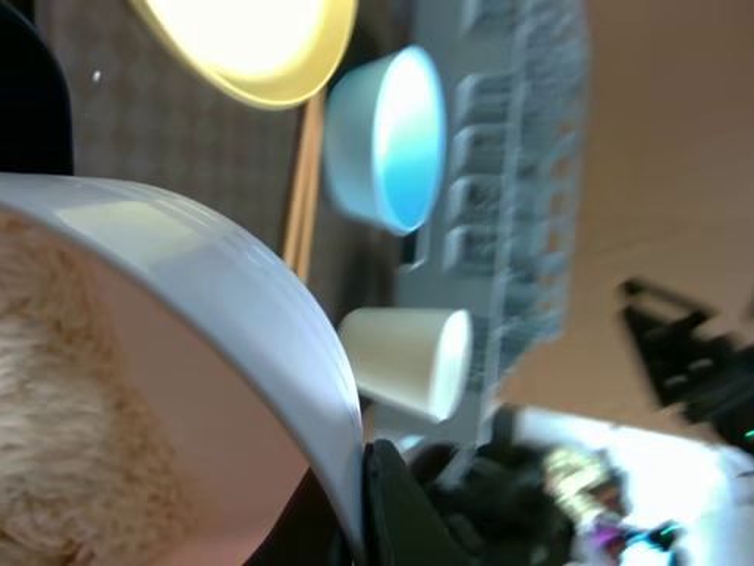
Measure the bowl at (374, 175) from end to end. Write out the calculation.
Physical span ≈ 10.6 cm
Edges: (380, 227), (390, 55)
Span in pixels = √((390 - 380)² + (227 - 55)²) = 172 px
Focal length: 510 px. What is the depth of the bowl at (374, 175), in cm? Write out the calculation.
Depth = focal length · physical span / span in pixels = 510 · 10.6 / 172 = 31.4 cm
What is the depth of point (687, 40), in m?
0.87
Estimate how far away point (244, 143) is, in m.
0.27
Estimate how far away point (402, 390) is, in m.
0.34
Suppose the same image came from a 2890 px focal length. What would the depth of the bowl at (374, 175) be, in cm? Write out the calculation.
Depth = focal length · physical span / span in pixels = 2890 · 10.6 / 172 = 178.1 cm
